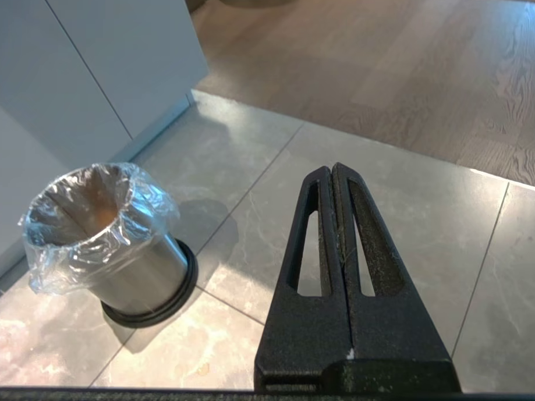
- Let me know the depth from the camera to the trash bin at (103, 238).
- 60.2 cm
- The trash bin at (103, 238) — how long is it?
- 34.5 cm
